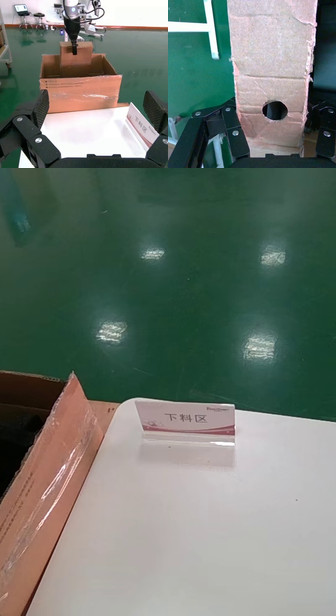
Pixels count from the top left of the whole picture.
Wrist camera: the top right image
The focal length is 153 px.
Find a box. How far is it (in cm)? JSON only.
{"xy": [270, 52], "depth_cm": 10.3}
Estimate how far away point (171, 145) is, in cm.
128.6
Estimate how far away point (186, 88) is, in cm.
166.7
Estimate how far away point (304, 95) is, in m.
0.108
